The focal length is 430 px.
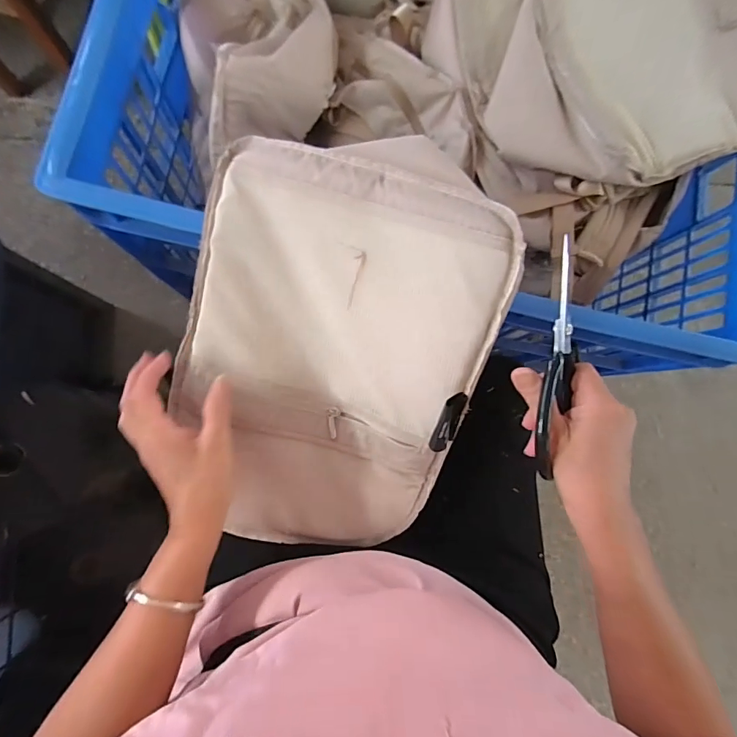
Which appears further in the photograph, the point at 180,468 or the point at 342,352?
the point at 342,352

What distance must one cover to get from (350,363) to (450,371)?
9.6cm

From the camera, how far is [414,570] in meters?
0.40

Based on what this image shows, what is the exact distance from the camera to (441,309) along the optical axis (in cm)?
36.7

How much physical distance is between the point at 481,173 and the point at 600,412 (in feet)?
1.23

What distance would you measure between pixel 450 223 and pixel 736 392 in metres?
1.11

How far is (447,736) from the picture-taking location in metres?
0.22

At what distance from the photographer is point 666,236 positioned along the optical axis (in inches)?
26.60

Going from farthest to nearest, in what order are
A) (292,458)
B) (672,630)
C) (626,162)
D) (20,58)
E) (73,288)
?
(20,58) → (73,288) → (626,162) → (292,458) → (672,630)

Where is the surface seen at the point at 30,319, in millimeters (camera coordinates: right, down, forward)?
(-520, -75, 667)

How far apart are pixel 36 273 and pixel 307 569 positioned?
67.4 cm

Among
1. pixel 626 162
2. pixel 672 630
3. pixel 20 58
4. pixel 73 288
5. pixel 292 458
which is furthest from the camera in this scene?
pixel 20 58

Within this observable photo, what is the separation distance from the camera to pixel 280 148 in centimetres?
38.7

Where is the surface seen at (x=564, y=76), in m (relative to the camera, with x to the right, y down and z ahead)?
(0.229, -0.342, 0.509)

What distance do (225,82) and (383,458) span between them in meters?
0.44

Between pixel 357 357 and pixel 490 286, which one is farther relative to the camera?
pixel 357 357

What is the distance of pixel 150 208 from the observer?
485 mm

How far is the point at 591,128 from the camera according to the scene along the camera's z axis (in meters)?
0.50

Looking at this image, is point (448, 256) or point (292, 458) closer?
point (448, 256)

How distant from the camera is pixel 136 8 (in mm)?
486

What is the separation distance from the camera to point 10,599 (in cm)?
65.8

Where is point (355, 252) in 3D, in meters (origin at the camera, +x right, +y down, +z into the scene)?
(-0.011, -0.103, 0.385)

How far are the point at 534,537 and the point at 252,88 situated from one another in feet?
1.98
